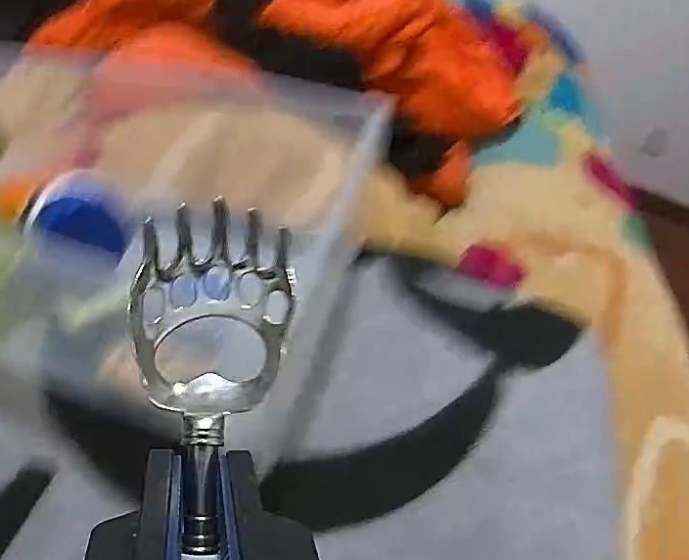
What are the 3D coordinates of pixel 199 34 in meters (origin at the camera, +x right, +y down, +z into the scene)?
(-0.181, -0.336, 0.759)

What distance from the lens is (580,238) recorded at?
0.639m

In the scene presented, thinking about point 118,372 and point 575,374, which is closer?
point 118,372

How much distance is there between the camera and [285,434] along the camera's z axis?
22.4cm

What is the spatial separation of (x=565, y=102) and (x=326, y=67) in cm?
52.1

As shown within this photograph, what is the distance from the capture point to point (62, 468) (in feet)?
0.630

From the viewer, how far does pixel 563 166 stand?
29.71 inches

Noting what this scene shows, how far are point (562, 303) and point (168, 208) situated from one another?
40.5 cm

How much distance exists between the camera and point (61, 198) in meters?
0.231

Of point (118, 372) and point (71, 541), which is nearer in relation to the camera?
point (71, 541)

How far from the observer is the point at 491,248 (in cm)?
63.9

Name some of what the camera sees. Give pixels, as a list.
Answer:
- clear bin (298,130)

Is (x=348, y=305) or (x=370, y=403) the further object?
(x=348, y=305)

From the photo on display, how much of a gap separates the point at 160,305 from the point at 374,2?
75.7cm

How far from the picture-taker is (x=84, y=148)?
1.057ft

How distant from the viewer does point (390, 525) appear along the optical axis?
20.4 cm

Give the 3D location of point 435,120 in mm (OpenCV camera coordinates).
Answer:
(119, -196, 735)

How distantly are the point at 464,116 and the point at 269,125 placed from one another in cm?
50.8
